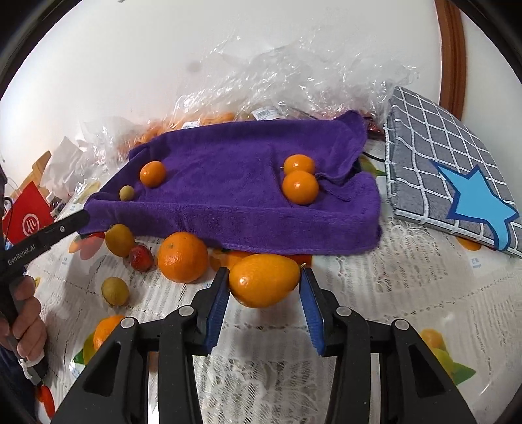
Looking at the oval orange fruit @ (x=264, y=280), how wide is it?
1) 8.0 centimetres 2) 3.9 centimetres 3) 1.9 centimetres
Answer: 2
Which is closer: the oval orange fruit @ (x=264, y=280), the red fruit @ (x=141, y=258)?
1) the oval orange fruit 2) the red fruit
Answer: 1
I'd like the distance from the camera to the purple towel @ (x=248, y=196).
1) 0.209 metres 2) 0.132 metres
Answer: 1
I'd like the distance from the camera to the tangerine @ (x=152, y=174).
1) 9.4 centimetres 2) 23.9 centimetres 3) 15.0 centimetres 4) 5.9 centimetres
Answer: 2
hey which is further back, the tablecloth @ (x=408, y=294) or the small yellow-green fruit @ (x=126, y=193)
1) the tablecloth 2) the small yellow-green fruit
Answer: 2
